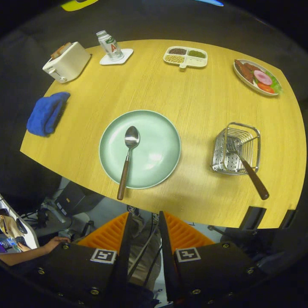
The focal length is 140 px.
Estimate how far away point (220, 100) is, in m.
0.323
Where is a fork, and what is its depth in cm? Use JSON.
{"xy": [248, 168], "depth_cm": 19.0}
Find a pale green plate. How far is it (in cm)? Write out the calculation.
Position in the image: (161, 145)
Edge pixels: (98, 149), (181, 149)
Size in pixels = 181 - 98 = 83 px
Real size ≈ 21.0 cm
Depth = focal length · real size / size in pixels = 140 · 21.0 / 83 = 35.4 cm
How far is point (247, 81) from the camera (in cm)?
27.8
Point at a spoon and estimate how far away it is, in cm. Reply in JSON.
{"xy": [128, 159], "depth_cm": 33.7}
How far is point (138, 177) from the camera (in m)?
0.342
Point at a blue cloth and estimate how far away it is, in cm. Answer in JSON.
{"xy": [47, 114], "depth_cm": 38.9}
